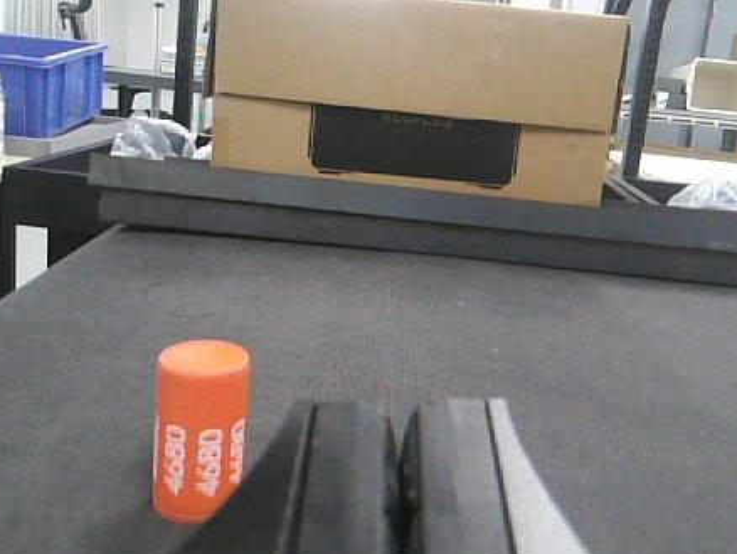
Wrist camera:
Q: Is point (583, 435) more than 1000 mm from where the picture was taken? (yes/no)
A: no
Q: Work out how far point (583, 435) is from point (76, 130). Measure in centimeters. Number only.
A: 147.4
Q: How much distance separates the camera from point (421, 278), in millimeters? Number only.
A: 873
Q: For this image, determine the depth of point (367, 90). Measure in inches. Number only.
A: 36.8
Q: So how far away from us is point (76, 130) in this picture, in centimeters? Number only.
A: 175.9
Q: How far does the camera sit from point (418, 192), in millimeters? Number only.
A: 942
